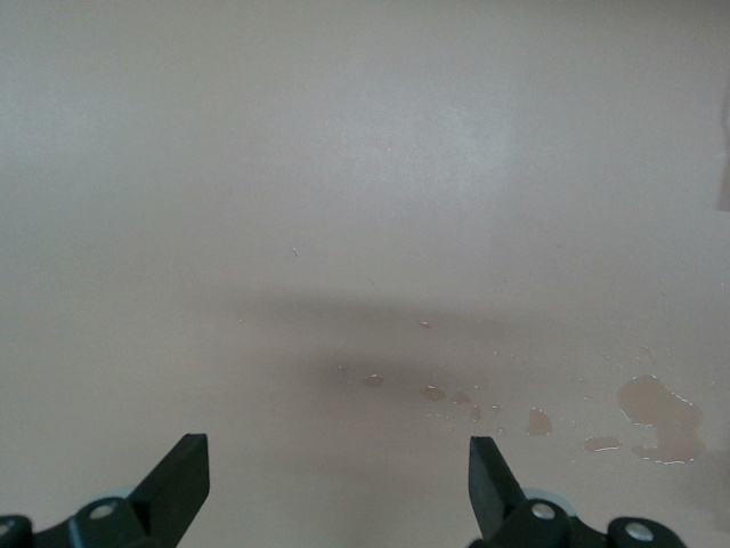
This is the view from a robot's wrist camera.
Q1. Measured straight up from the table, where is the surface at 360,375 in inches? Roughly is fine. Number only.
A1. 0

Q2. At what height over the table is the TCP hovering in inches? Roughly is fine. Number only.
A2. 15

